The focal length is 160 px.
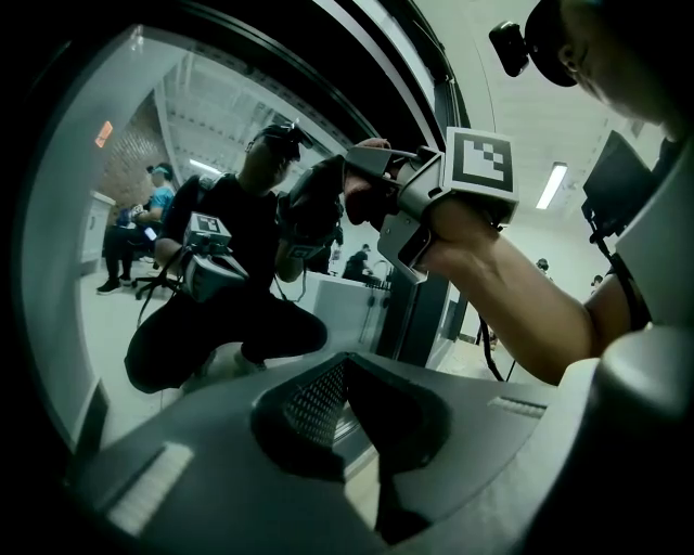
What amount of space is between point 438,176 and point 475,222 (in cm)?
5.2

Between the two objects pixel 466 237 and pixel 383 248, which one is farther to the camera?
pixel 383 248

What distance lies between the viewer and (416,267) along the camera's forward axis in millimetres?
168

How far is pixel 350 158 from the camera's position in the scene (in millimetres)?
176

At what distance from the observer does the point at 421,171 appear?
12.2 cm

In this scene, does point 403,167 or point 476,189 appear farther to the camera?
point 403,167

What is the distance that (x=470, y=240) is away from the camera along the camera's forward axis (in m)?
0.12

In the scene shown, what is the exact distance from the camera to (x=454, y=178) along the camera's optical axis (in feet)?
0.35

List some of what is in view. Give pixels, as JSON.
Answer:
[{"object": "crouching person", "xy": [234, 313]}, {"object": "bare forearm", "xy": [509, 293]}, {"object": "window glass", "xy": [119, 151]}]

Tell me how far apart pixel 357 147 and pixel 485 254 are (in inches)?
7.20

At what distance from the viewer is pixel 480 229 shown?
4.64 inches

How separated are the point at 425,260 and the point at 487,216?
0.07 meters

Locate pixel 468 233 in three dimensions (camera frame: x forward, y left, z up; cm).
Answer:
(12.2, -10.6, 3.8)

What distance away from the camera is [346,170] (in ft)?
0.62

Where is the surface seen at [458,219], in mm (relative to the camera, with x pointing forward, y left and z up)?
(124, -96, 51)

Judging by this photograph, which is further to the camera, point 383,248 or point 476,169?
point 383,248

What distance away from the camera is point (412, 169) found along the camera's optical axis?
13.7cm

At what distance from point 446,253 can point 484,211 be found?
5.4 centimetres
